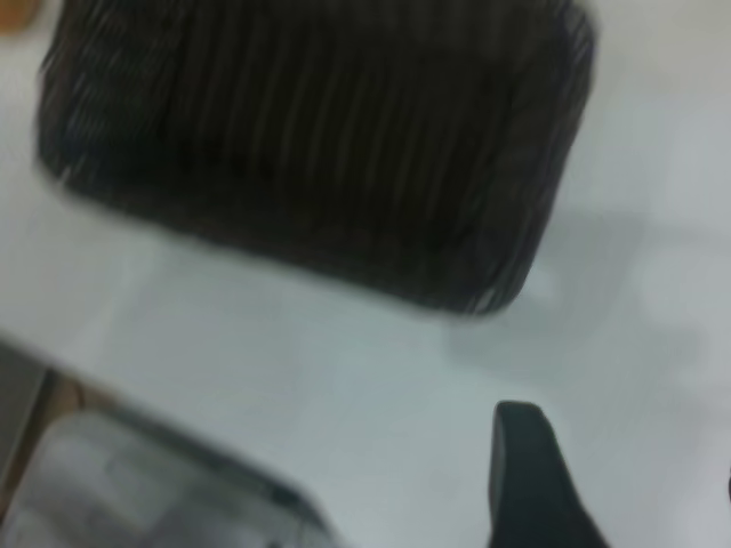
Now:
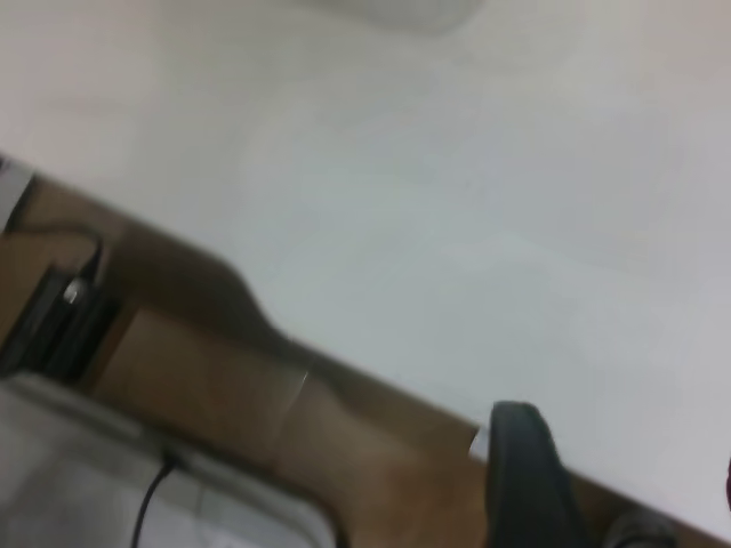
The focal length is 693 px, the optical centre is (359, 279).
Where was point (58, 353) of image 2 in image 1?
hidden
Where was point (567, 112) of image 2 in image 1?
[596, 388]
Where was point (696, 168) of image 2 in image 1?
[713, 448]
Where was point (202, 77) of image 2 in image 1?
[278, 341]
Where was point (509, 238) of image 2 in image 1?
hidden
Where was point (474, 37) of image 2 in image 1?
[514, 312]
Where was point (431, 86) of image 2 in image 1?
[473, 357]
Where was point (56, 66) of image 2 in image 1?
[160, 328]
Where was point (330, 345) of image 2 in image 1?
out of view
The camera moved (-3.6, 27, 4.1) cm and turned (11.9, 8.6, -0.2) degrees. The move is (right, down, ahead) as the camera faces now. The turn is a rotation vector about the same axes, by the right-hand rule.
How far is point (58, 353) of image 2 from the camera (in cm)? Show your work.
In image 1: hidden, so can't triangulate
Depth by eye ≈ 106.0 cm
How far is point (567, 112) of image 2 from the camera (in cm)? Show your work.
In image 1: (596, 388)
Lens distortion: small
Without the rotation = (596, 388) rotated by (-11.9, -8.6, 0.2) degrees = (493, 536)
Shift in y = 536 - 112 = 424 px
Pixels from centre = 536 - 279 = 257 px
Depth = (focal length * move down - pixels from centre * move ahead) / shift = (693 * 27 - 257 * 4.1) / 424 = (18711 - 1053.7) / 424 = 17657.3 / 424 = 41.6 cm
